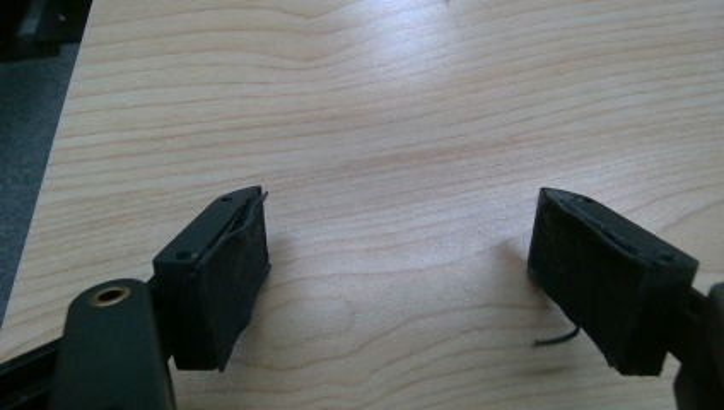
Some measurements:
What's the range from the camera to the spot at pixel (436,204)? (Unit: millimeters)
114 millimeters
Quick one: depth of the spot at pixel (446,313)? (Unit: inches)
4 inches
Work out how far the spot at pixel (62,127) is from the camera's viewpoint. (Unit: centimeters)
13 centimeters
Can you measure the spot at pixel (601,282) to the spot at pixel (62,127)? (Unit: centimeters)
17 centimeters
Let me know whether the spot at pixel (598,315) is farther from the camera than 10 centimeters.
no
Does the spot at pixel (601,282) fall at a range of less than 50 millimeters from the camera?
no
